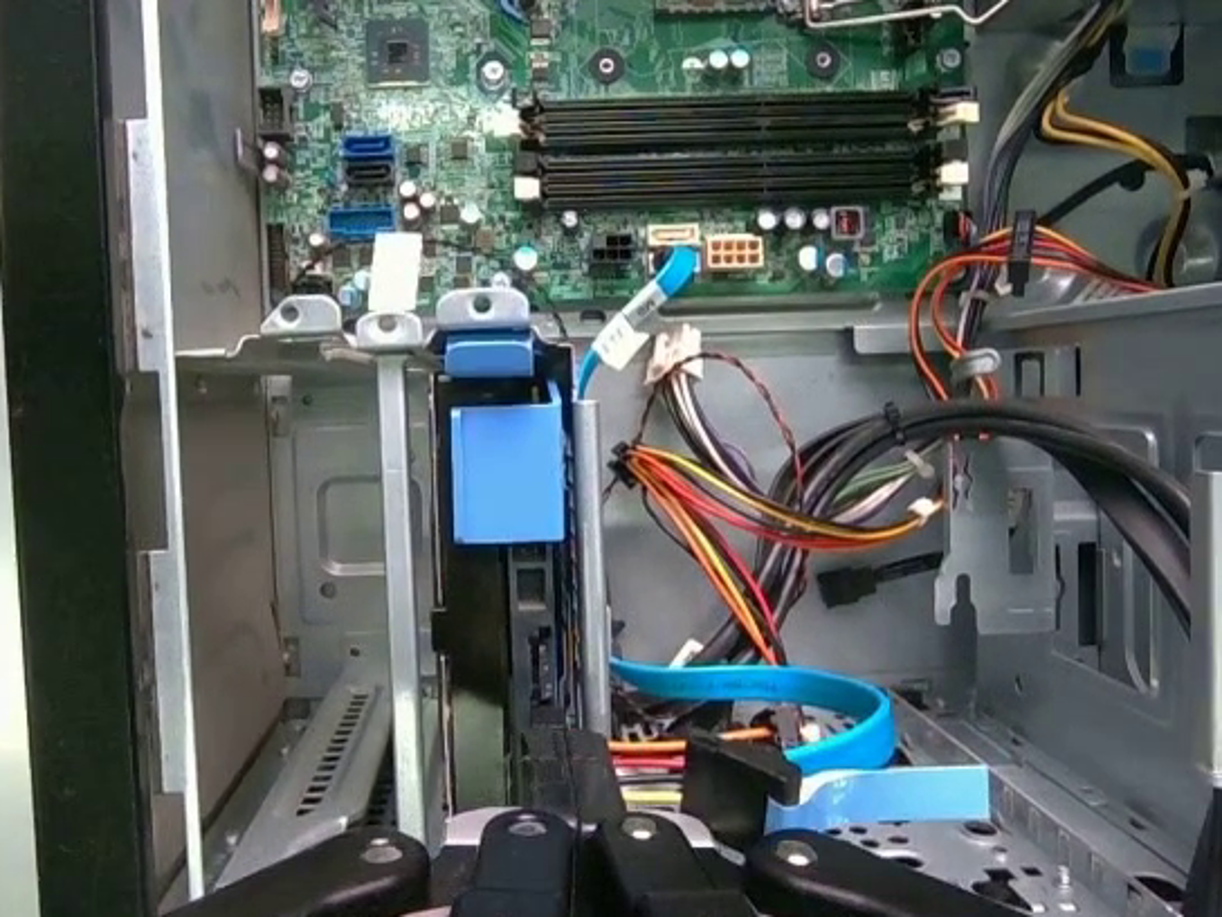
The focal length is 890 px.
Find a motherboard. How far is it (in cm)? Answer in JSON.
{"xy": [560, 73], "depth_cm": 30.5}
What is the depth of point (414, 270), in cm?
24.7
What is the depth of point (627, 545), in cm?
32.4
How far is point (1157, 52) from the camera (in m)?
0.315
